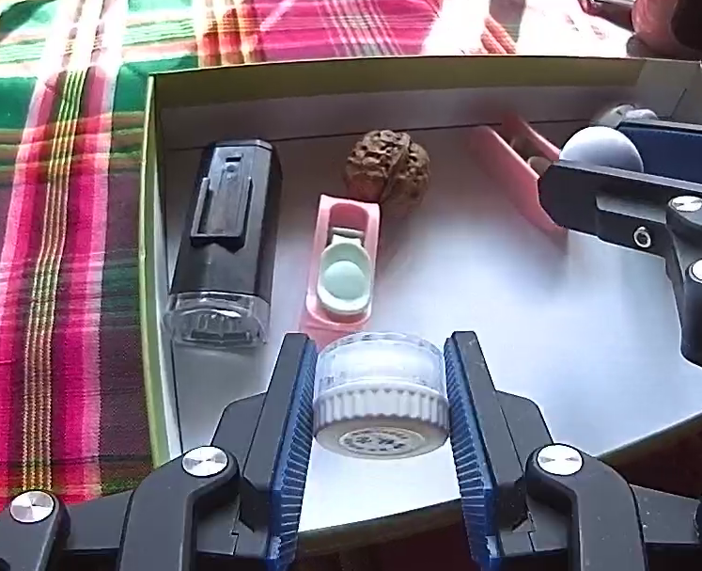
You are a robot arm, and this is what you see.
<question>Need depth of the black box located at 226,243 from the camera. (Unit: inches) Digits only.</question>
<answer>6.0</answer>
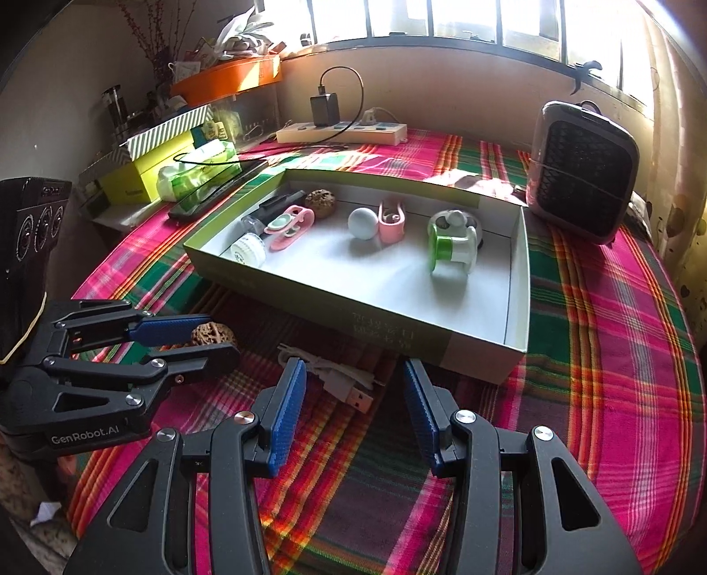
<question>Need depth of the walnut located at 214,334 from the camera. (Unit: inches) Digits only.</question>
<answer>5.5</answer>
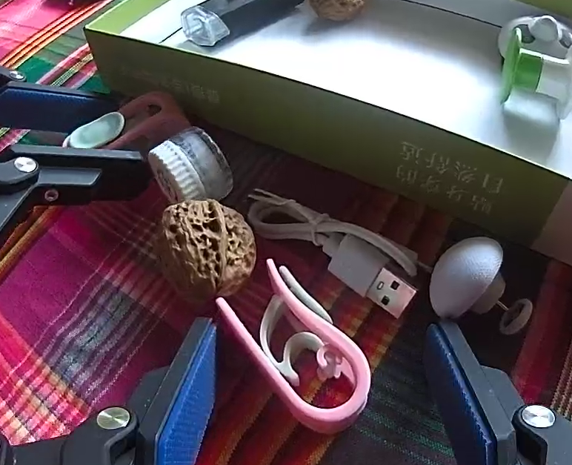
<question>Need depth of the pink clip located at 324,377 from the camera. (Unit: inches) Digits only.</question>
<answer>4.7</answer>
